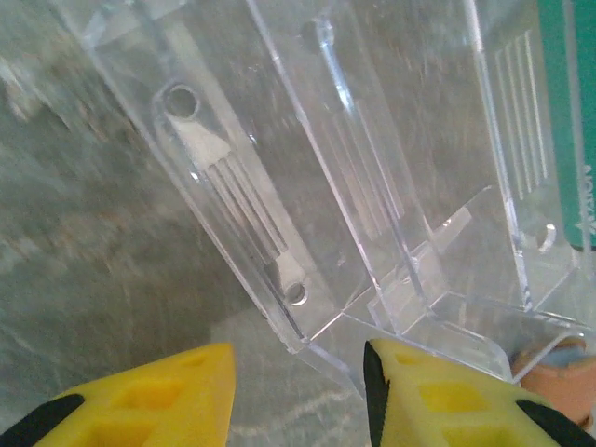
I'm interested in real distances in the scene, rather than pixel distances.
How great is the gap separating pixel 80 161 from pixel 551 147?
17.7 cm

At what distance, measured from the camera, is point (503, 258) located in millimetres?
159

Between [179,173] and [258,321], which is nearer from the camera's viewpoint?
[179,173]

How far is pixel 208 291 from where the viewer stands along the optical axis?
0.316ft

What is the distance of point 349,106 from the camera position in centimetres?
10.4

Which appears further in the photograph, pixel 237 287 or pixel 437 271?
pixel 437 271

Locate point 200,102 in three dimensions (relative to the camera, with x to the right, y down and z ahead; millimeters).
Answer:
(-21, -28, 84)

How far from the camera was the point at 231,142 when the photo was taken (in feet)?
0.295

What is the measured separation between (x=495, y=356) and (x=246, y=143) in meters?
0.162

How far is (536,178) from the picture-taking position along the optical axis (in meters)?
0.158

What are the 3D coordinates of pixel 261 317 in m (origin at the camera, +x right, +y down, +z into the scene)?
(-0.009, 0.027, 0.106)

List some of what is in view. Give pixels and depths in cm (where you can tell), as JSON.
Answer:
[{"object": "teal credit card", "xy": [568, 112], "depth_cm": 15.2}, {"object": "clear plastic tray", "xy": [372, 186]}]

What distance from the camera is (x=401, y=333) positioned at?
0.453 feet

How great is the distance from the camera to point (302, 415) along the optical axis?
0.123m

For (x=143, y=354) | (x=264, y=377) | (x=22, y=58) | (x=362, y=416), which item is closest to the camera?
(x=22, y=58)

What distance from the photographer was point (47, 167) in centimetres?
7.3

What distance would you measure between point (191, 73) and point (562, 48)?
5.67 inches

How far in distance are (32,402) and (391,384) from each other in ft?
0.260
